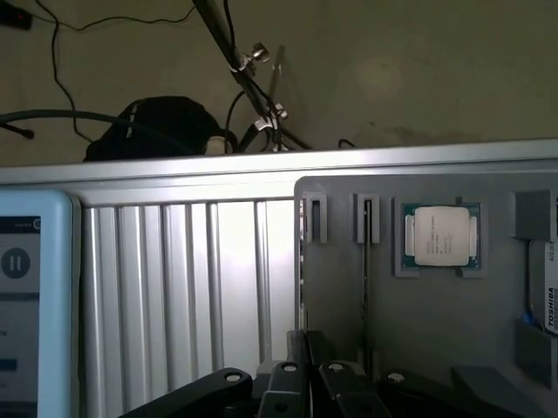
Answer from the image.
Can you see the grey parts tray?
Yes.
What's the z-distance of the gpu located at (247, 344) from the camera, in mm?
Gpu not found.
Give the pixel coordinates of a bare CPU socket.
Bare CPU socket not visible.
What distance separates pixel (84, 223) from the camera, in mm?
~288 millimeters.
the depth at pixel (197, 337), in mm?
~280 millimeters.
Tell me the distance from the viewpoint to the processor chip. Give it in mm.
~243 millimeters.
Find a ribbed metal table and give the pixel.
(200, 288)
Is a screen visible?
Yes.
